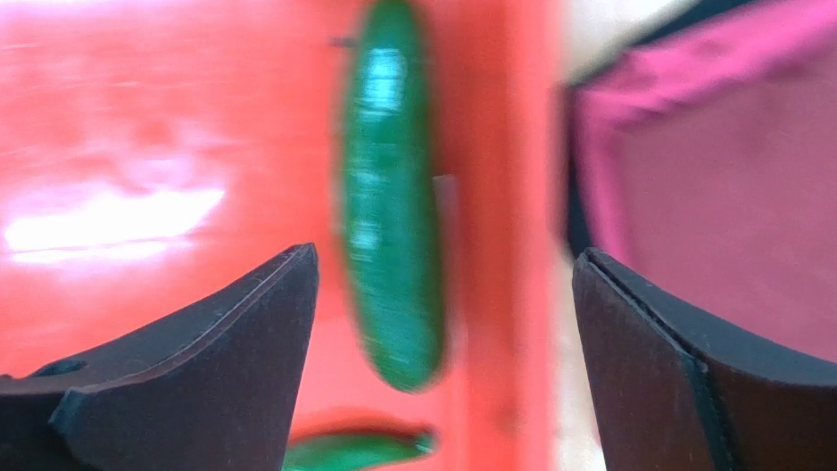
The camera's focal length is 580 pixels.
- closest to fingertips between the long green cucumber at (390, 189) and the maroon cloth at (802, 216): long green cucumber
